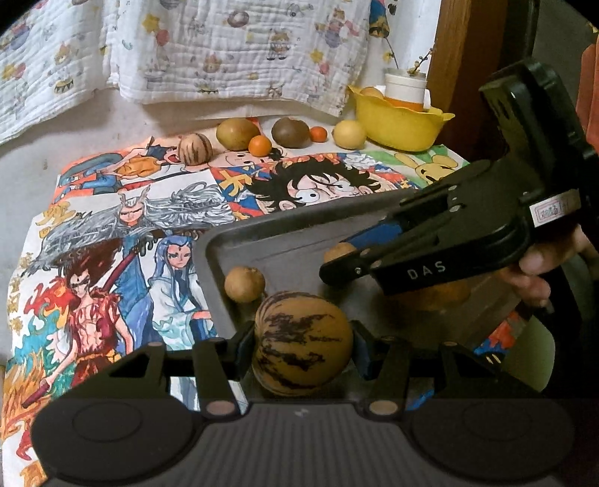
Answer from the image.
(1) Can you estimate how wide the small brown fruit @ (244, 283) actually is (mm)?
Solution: 29 millimeters
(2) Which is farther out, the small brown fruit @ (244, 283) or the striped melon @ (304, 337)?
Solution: The small brown fruit
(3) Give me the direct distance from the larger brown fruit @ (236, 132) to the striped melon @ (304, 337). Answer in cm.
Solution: 36.9 centimeters
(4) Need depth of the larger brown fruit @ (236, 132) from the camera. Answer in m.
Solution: 0.386 meters
